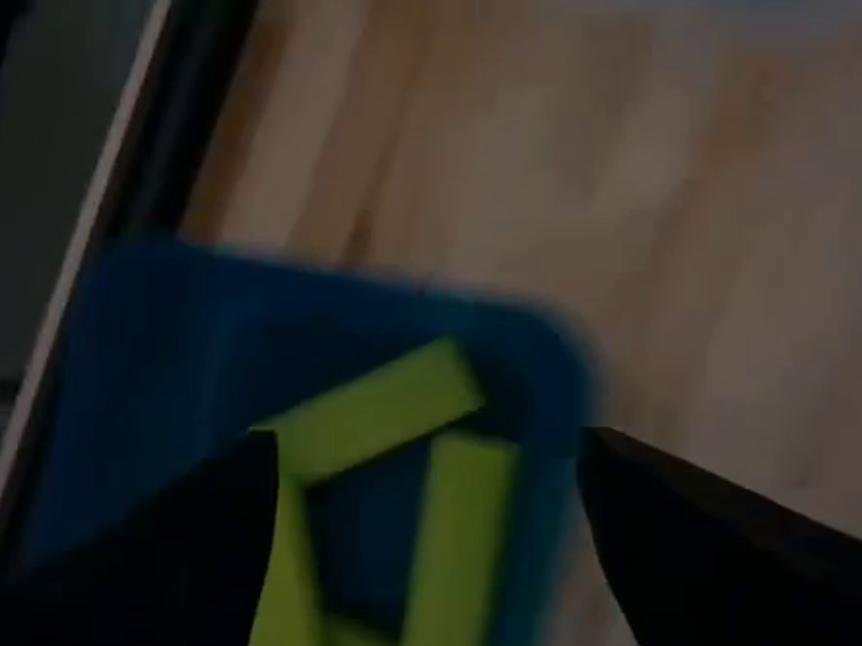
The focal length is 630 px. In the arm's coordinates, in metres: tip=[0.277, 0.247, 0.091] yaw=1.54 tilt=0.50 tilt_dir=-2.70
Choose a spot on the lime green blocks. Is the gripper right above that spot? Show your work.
Lime green blocks: at (377, 408)
Spot straight below the gripper: (467, 441)
Gap right in the picture ≈ -0.027 m
Gap up in the picture ≈ 0.008 m
Picture right, in the arm's axes = (cos(yaw), sin(yaw)) = (cos(1.54), sin(1.54)) = (0.031, 1.000)
Picture up, in the arm's axes = (-sin(yaw), cos(yaw)) = (-1.000, 0.031)
Move = gap right * picture right + gap up * picture up = -0.027 * (0.031, 1.000) + 0.008 * (-1.000, 0.031) = (-0.009, -0.027) m
Target = tip + move = (0.277, 0.247) + (-0.009, -0.027) = (0.268, 0.220) m
Distance to move = sqrt((-0.009)^2 + (-0.027)^2) = 0.028 m
Lined up (within 0.02 m)? 0.028 >= 0.02, so no
